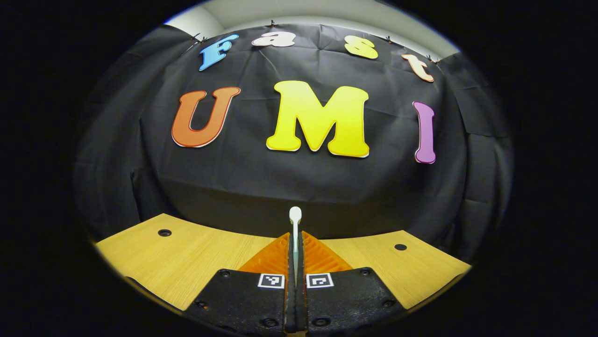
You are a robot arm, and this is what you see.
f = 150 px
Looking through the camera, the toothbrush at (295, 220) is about 6.0 inches away.
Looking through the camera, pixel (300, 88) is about 16.4 inches away.
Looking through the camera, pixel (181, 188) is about 14.5 inches away.
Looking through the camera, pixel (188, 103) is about 15.7 inches away.
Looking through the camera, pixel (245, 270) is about 2.8 inches away.
